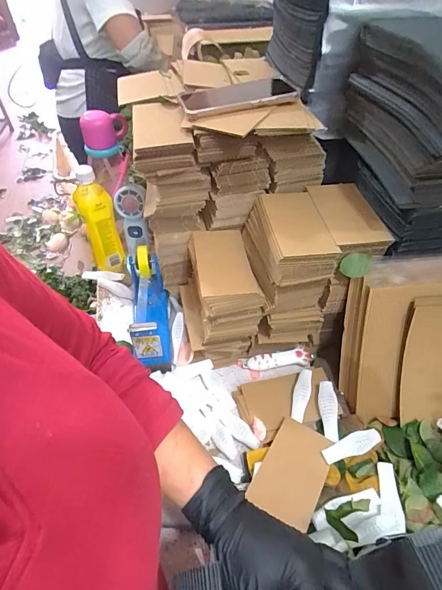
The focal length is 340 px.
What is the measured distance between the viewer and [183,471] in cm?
30.3

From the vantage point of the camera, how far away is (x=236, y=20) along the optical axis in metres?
2.300

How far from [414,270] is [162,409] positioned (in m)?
0.369

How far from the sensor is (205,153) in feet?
1.586

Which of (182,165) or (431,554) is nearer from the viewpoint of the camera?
(431,554)

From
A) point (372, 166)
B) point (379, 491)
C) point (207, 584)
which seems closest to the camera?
point (207, 584)

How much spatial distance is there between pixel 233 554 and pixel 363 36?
2.040 feet

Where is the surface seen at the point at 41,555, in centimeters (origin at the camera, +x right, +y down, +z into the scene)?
(-7.4, 10.7, 14.1)

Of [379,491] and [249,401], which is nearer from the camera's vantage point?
[379,491]

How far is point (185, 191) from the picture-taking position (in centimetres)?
52.3

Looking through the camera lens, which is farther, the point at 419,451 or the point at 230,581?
the point at 419,451

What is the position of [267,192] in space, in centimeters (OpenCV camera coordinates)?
(7.4, -16.3, 54.7)

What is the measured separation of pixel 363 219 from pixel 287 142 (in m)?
0.153

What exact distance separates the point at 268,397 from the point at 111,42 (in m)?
1.205

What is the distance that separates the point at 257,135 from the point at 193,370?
370 millimetres

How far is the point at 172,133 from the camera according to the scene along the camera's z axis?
570mm

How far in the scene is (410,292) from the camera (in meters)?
0.455

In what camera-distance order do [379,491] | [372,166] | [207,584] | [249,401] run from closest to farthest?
[207,584] < [379,491] < [372,166] < [249,401]

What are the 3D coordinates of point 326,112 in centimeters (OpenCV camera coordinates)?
(17.1, -29.6, 55.8)

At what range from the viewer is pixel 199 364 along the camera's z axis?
57.5cm

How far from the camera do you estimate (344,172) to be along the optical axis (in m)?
0.585

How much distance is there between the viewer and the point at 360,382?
0.515m

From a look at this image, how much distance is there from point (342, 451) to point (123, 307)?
0.466 meters
